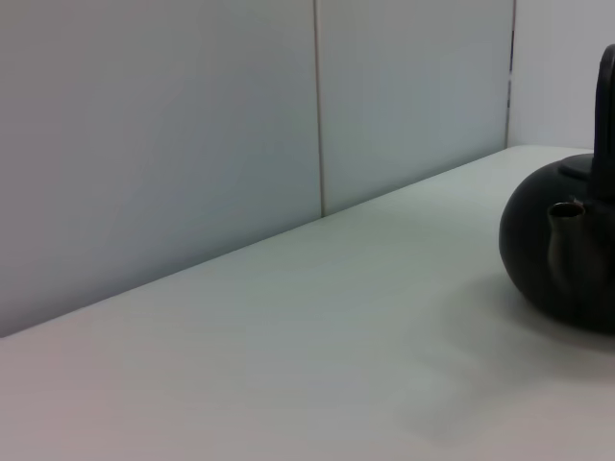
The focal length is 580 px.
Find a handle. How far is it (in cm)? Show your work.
Pixel: (602, 167)
Edges: (602, 59), (602, 200)
Size in pixels = 200 - 59 = 141 px
Physical size ≈ 7.4 cm
Depth = focal length · physical size / size in pixels = 580 · 7.4 / 141 = 30.4 cm
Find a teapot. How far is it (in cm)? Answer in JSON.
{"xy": [558, 218], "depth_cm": 25.5}
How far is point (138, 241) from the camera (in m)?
0.434
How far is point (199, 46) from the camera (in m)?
0.435
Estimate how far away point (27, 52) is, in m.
0.354
